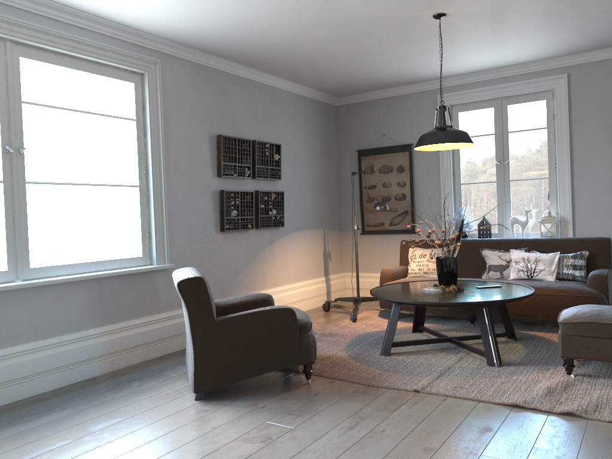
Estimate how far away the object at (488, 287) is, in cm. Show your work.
Edge pixels: (475, 287), (501, 286)
Real size ~ 21.6 cm
Size in the image = sqrt((501 - 475)**2 + (287 - 286)**2) = 26 px
Focal length ~ 530 px
Distance from the camera = focal length * real size / size in the image = 530 * 21.6 / 26 = 440.3 cm
